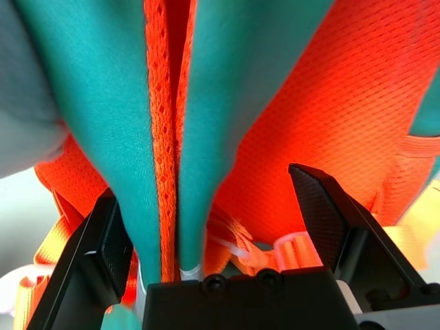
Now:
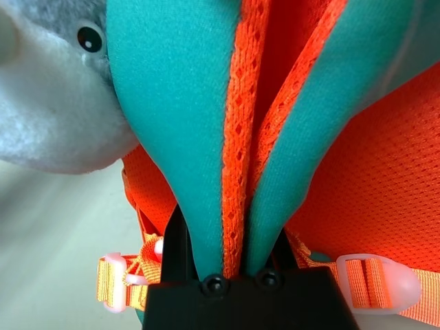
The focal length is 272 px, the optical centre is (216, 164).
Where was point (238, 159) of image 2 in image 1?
moved
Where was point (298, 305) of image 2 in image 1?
on the gripper
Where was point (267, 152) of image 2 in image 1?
moved
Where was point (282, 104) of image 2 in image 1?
moved
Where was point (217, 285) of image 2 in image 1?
on the gripper
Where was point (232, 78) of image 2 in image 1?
moved
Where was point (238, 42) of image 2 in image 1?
moved
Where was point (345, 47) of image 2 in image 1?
moved
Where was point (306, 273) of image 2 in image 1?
on the gripper
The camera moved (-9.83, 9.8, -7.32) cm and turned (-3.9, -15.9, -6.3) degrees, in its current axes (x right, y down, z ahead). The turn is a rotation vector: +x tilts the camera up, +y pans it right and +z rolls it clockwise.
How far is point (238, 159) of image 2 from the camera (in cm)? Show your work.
Same point in image 1: it moved, so can't triangulate
Depth: about 6.2 cm
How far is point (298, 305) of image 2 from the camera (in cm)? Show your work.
Same point in image 1: it moves with the camera, so can't triangulate
Depth: about 6.3 cm
